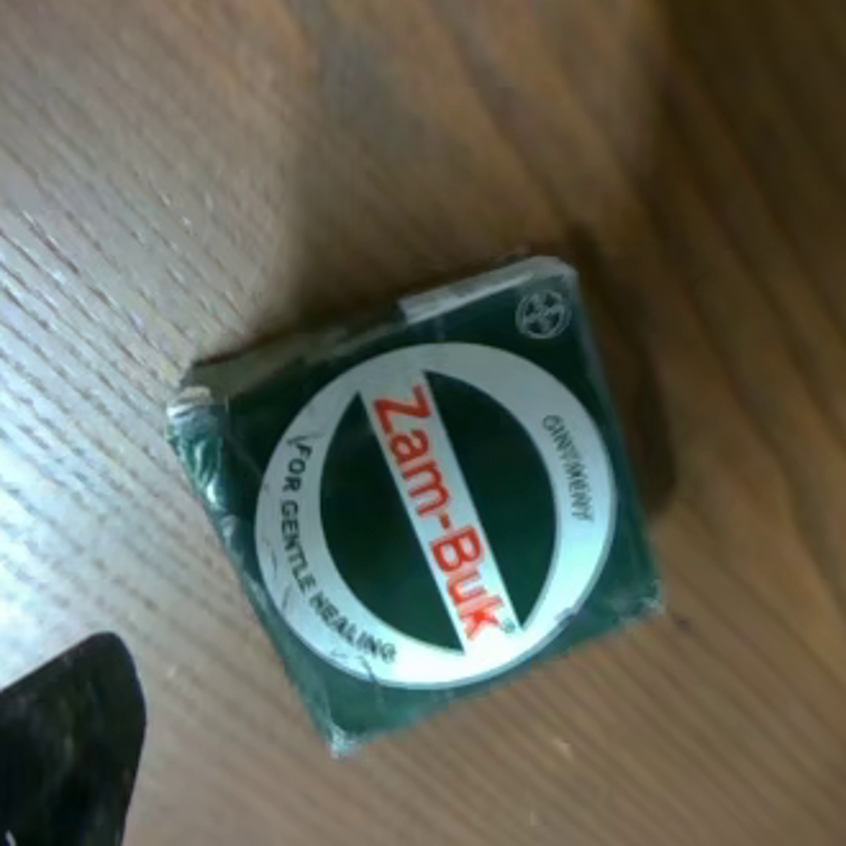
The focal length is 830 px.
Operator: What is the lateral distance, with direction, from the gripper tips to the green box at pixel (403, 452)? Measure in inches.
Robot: 0.7 left
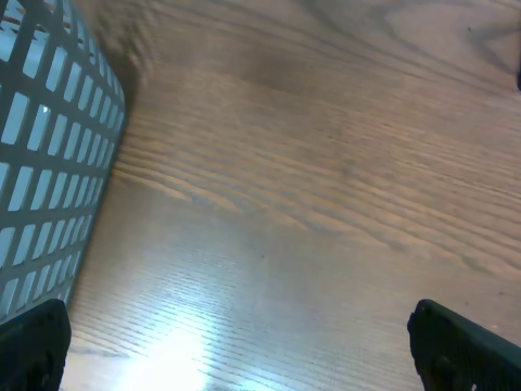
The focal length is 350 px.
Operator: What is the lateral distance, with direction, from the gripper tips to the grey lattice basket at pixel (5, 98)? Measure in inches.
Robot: 4.4 left
